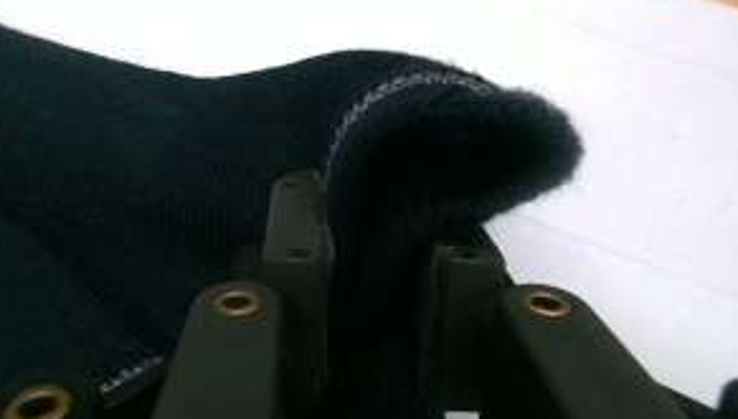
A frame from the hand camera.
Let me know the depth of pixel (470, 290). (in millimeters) approximately 79 mm
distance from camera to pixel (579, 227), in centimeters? approximately 17.5 cm
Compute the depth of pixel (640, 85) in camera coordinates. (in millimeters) approximately 218 mm
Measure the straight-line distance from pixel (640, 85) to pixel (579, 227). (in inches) approximately 3.1 in
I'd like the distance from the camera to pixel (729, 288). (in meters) approximately 0.174 m
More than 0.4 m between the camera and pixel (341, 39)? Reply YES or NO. NO
